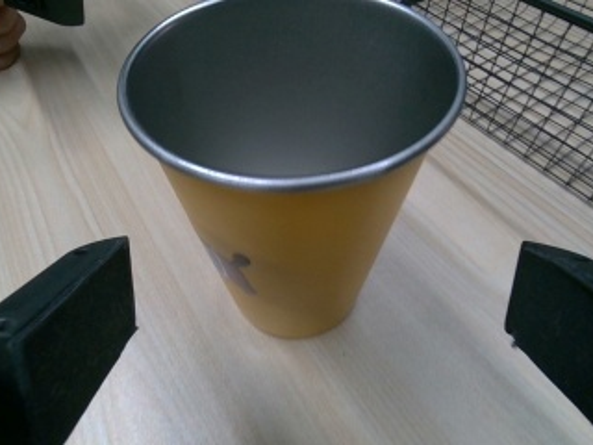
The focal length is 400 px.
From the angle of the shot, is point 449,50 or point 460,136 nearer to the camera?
point 449,50

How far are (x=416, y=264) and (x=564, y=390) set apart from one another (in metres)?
0.120

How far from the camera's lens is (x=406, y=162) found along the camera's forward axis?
0.081m

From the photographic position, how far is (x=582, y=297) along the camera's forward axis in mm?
71

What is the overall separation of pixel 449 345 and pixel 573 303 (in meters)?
0.107

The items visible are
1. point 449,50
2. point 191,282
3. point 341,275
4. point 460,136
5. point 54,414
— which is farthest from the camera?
point 460,136

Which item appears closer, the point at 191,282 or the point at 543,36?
the point at 191,282

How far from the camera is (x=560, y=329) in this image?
0.076 m

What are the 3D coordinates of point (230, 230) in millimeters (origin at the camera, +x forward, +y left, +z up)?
(98, 16, -2)

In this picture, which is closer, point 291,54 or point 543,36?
point 291,54

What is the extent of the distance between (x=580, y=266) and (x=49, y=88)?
32.8cm

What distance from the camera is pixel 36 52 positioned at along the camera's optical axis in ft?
1.023

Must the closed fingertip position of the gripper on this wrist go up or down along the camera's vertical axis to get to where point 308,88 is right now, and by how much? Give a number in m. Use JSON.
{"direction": "up", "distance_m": 0.054}

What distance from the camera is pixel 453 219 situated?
21.2cm

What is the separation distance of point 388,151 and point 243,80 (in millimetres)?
55

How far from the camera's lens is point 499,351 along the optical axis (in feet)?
0.560

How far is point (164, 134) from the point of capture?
0.375 feet

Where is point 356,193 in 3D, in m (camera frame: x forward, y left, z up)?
(0.083, -0.012, 0.006)

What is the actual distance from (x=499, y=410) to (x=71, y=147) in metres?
0.265

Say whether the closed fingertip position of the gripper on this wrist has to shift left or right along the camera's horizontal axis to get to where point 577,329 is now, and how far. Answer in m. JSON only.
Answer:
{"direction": "right", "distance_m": 0.046}

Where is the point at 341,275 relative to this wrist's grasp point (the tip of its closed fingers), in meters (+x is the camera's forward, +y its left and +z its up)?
(0.012, -0.010, -0.010)

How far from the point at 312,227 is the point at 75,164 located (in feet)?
0.668

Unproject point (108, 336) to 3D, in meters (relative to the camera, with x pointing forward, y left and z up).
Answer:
(0.076, 0.036, -0.022)

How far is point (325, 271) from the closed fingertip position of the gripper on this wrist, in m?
0.009

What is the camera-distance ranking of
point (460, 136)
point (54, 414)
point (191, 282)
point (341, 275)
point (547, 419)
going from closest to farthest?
point (54, 414) → point (341, 275) → point (547, 419) → point (191, 282) → point (460, 136)

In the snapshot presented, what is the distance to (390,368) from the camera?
16.7 centimetres

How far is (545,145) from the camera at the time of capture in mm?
244
